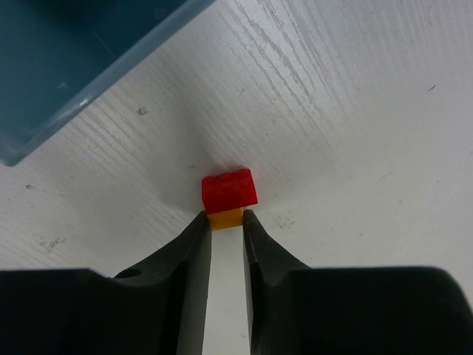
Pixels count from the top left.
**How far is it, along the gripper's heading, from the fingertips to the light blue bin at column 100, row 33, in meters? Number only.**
0.025

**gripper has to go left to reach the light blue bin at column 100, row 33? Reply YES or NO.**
YES

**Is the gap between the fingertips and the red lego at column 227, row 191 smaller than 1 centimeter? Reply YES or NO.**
NO

